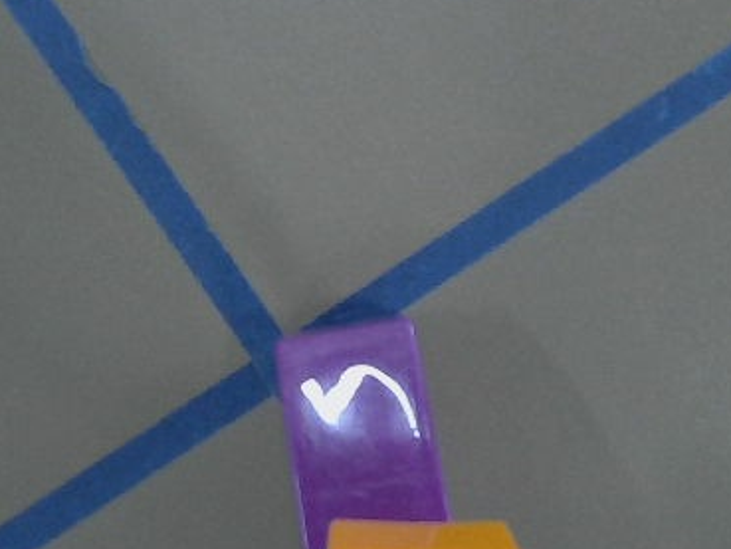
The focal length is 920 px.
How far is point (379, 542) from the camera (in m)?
0.148
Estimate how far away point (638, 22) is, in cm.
21.5
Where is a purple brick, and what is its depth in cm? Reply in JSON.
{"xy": [353, 381], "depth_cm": 19.2}
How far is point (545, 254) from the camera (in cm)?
21.7
